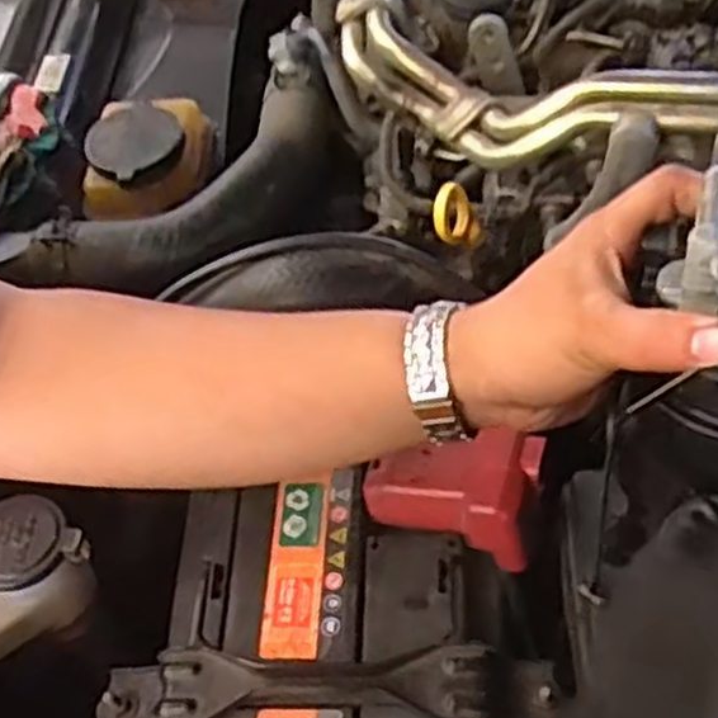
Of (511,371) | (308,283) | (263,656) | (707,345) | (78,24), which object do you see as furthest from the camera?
(78,24)

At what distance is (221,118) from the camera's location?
2.553ft

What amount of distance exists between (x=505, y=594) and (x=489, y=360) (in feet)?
0.467

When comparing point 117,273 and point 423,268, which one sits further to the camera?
point 117,273

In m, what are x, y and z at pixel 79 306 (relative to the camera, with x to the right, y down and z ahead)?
(-0.140, -0.026, 0.487)

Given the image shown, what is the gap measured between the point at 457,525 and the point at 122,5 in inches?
25.40

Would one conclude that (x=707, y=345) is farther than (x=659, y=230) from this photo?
No

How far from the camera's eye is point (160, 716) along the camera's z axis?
0.441m

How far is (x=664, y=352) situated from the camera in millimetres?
361

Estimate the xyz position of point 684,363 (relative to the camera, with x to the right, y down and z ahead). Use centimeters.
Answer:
(12.3, 0.2, 35.8)

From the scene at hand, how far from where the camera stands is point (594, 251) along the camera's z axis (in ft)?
1.335

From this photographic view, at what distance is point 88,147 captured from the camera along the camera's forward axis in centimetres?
66.7

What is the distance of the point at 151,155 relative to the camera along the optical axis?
664mm

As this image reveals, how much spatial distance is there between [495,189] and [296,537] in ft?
0.944

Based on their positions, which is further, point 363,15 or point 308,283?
point 363,15

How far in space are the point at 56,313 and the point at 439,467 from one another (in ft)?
0.685

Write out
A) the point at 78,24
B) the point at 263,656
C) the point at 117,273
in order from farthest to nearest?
the point at 78,24 > the point at 117,273 > the point at 263,656

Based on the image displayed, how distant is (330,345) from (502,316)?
0.080 m

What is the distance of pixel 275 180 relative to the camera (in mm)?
649

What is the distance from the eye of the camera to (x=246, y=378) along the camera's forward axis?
44.7cm

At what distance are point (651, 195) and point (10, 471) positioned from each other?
0.328 metres

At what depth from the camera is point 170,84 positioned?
79.9cm

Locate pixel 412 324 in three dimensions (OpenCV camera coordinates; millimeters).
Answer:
(25, -15, 438)
